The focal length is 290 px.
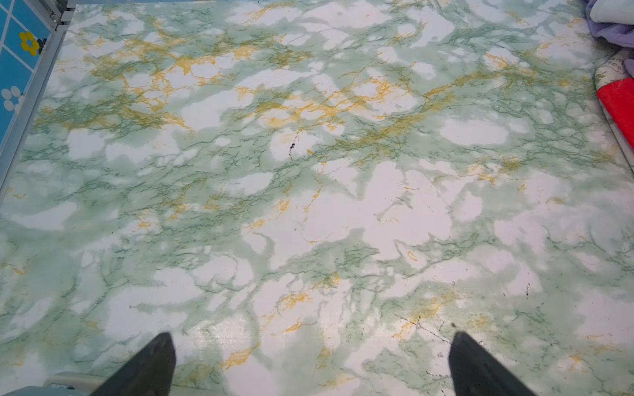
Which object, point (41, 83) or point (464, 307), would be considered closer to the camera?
point (464, 307)

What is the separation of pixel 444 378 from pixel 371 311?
8.0 cm

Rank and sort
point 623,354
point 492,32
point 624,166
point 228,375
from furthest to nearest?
point 492,32, point 624,166, point 623,354, point 228,375

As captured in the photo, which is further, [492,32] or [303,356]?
[492,32]

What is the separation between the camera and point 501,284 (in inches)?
11.86

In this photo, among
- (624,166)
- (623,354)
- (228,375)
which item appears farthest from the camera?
(624,166)

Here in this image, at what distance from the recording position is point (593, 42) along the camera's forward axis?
43.0 cm

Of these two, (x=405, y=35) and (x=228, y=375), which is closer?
(x=228, y=375)

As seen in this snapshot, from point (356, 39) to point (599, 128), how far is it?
0.334m

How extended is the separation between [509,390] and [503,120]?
38.2 centimetres

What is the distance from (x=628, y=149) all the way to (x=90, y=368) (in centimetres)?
62.1

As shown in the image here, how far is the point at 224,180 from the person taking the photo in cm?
32.5

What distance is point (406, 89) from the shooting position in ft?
1.255

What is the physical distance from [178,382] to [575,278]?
1.300 ft

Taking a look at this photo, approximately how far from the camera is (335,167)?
33.6 centimetres

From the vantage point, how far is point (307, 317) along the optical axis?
0.919ft

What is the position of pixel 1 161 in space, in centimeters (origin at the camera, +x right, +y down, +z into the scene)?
(-39.2, -4.3, 34.4)

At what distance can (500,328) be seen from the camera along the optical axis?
287mm

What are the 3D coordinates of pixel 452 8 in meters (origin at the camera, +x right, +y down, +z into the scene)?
(0.210, -0.277, 0.442)

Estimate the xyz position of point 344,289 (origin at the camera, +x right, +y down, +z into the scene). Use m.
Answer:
(0.027, 0.083, 0.291)

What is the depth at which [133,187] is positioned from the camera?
0.315m

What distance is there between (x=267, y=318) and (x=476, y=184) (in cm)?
26.8

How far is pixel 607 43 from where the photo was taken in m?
0.431
